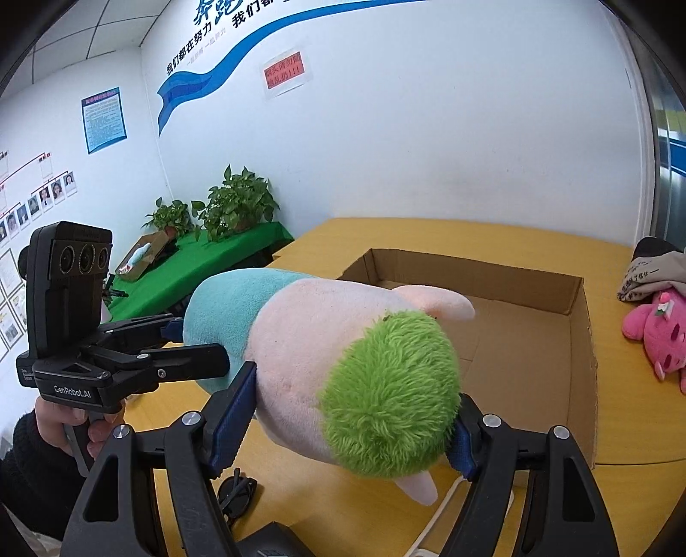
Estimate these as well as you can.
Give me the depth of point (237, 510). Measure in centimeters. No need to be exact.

22cm.

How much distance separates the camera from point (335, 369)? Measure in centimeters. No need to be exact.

9cm.

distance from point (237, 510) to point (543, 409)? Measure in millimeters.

408mm.

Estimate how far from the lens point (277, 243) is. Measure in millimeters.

1357mm.

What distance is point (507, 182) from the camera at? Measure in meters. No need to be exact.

0.69m.

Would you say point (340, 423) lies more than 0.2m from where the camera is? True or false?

False.

